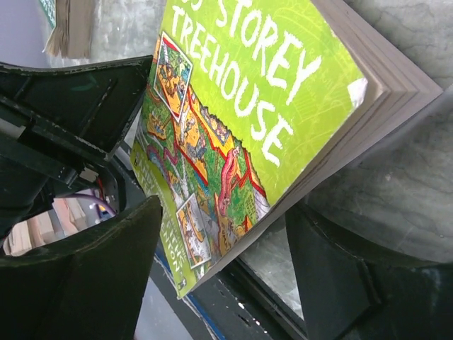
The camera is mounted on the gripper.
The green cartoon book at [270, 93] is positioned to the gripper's right.
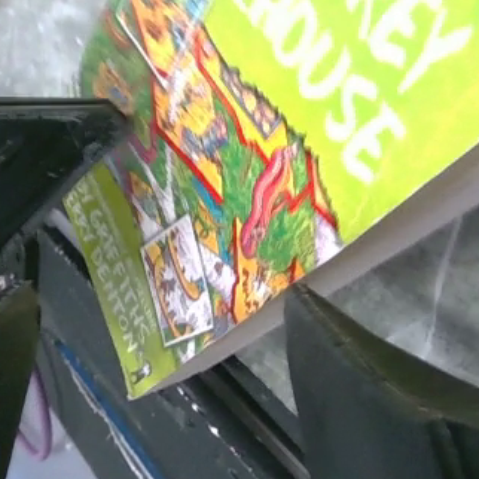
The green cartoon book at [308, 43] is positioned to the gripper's right.
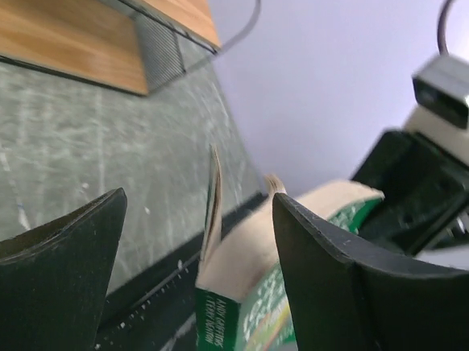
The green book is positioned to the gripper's right.
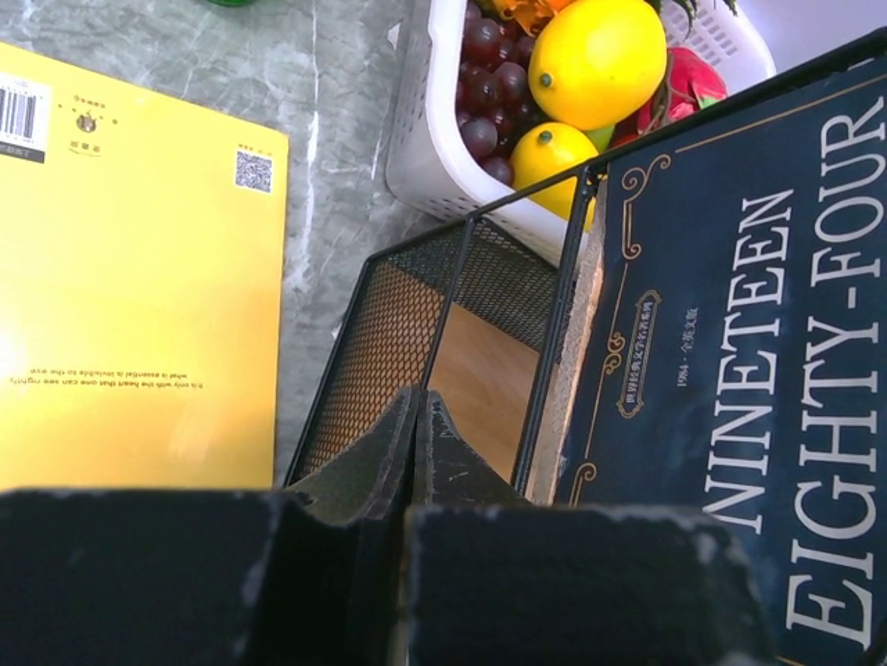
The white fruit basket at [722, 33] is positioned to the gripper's right.
